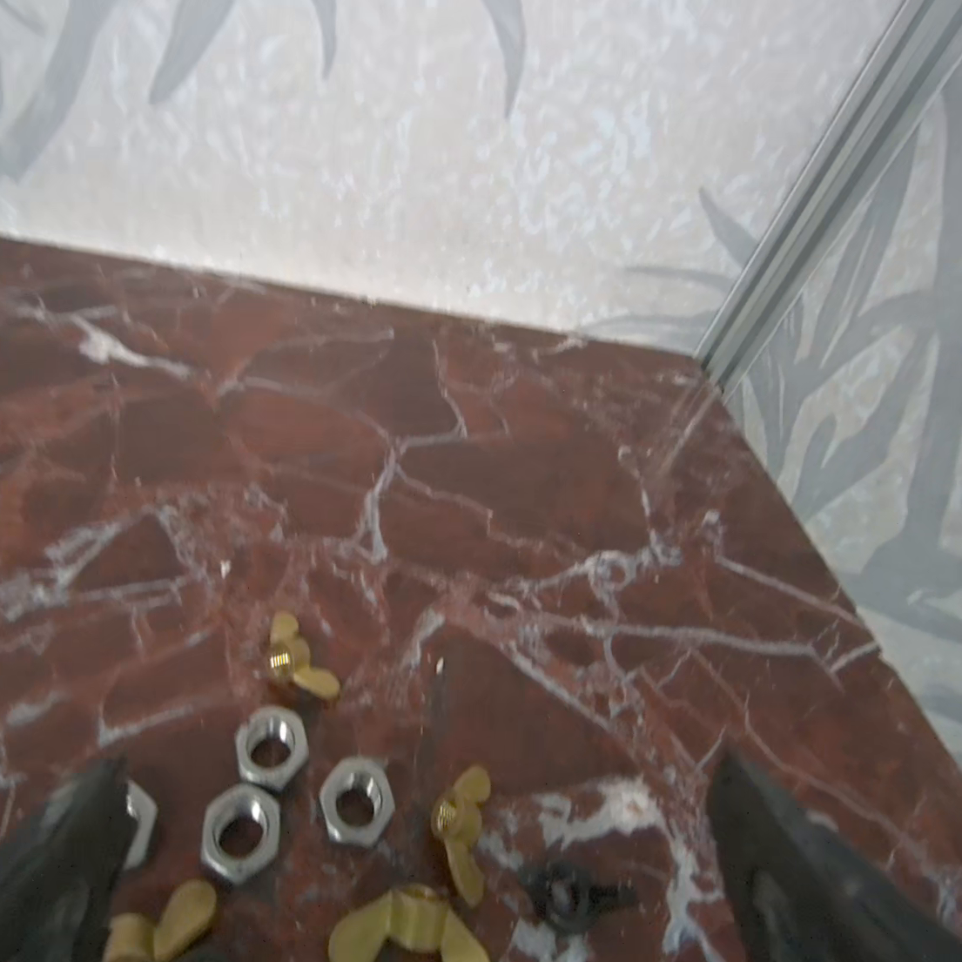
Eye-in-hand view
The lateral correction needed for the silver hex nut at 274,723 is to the left.
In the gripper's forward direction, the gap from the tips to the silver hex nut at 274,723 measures 0.087 metres.
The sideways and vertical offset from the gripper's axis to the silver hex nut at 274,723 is 0.047 metres left and 0.089 metres down.
